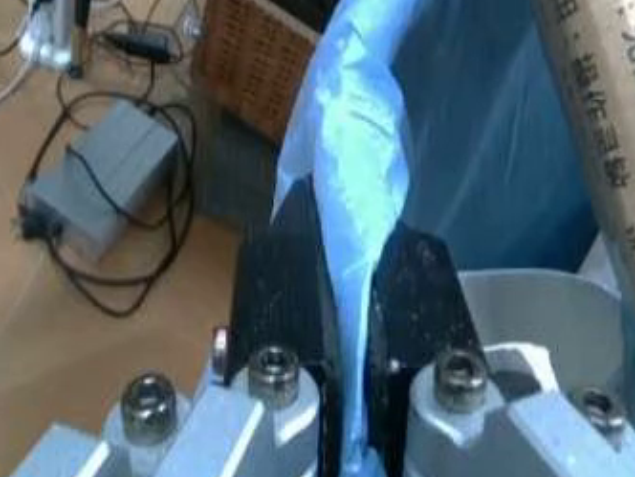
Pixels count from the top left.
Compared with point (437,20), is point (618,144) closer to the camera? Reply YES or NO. YES
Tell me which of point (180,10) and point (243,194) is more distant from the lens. point (180,10)
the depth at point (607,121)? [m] 0.091
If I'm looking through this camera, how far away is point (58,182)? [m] 0.943
